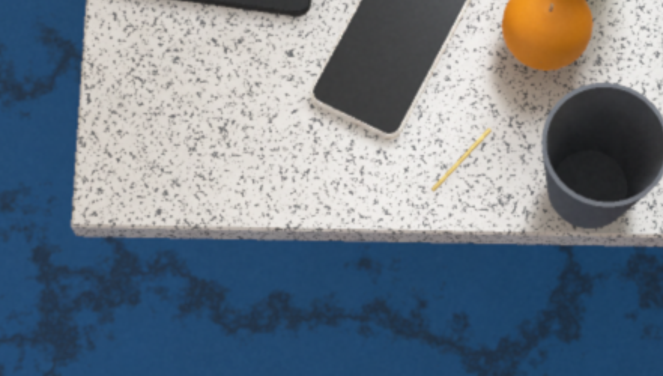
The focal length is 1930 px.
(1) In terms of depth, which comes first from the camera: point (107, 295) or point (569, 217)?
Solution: point (569, 217)
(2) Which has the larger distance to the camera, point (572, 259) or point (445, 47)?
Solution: point (572, 259)
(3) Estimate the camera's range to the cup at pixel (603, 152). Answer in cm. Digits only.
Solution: 134
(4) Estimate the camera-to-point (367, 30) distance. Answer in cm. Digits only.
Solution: 137
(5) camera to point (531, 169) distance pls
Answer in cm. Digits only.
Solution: 134
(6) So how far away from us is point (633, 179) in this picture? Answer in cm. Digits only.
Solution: 132
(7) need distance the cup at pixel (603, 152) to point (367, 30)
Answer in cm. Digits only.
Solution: 19
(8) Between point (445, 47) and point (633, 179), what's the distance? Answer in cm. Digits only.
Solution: 16
